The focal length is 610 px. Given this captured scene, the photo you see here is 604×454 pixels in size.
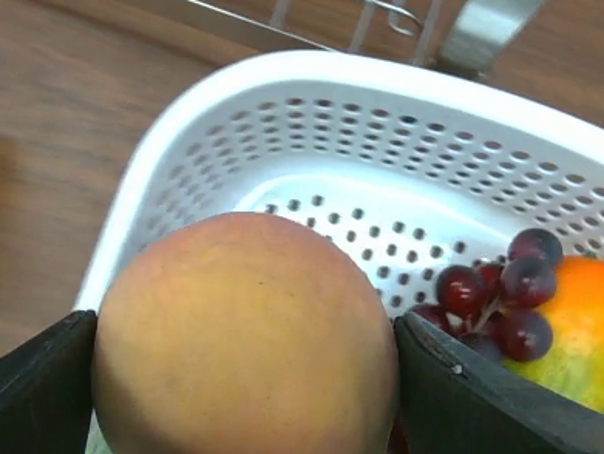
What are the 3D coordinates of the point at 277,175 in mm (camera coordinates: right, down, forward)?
(-13, -26, 313)

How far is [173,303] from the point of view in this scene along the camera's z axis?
0.114 metres

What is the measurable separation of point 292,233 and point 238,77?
121mm

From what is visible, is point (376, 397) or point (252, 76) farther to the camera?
point (252, 76)

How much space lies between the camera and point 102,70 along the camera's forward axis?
0.323m

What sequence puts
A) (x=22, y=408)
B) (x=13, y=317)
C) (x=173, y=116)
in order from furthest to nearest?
(x=13, y=317) > (x=173, y=116) > (x=22, y=408)

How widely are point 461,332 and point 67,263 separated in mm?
201

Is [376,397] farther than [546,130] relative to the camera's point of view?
No

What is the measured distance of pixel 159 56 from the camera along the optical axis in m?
0.325

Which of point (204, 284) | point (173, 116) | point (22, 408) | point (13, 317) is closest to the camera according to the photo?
point (22, 408)

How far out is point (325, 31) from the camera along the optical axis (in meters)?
0.325

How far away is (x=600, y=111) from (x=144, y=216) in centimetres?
23.9

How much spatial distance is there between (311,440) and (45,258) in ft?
0.814

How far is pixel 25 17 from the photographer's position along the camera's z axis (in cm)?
32.6

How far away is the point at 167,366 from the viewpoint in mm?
110

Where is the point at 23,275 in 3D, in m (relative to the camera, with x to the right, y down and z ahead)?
(-0.149, 0.026, 0.313)

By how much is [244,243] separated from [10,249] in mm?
240

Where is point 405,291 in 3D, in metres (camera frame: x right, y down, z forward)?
(0.051, 0.032, 0.308)

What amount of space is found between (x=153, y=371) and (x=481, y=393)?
57mm

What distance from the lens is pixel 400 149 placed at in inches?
11.01

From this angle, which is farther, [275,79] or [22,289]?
[22,289]

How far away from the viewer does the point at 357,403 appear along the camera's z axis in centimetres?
11.5

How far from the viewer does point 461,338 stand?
247 mm
